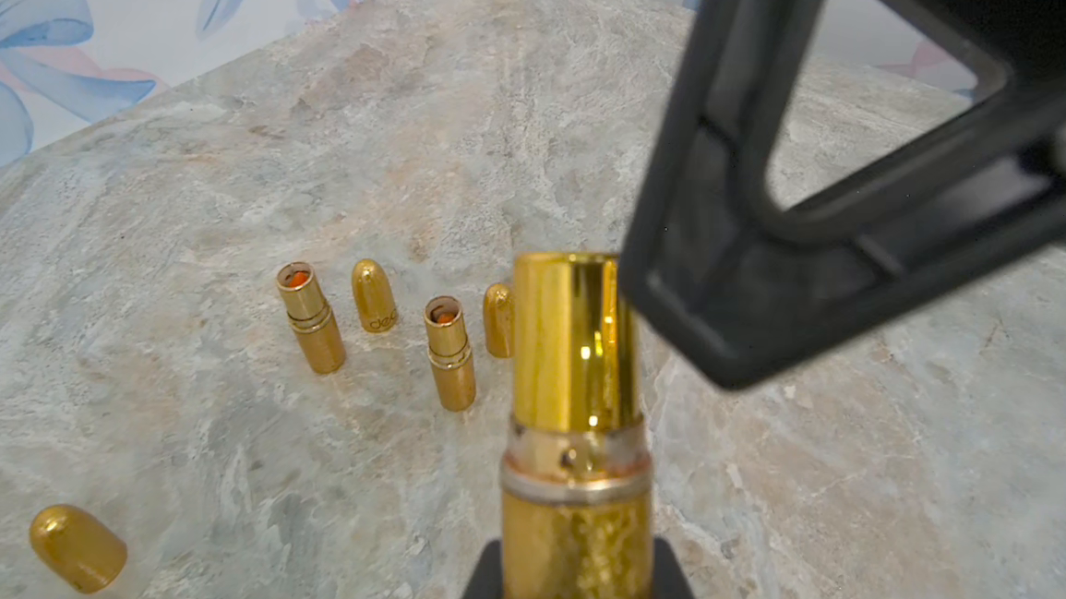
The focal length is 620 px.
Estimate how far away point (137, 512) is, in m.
0.27
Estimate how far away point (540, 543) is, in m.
0.07
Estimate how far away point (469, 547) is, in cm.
25.6
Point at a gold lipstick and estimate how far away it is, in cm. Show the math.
Position in the image: (575, 472)
Endpoints: (502, 505), (650, 503)
Size in the image = √((650 − 502)² + (505 − 503)²) = 148 px
Actual size ≈ 1.7 cm
Depth = focal length × actual size / size in the image = 620 × 1.7 / 148 = 7.1 cm
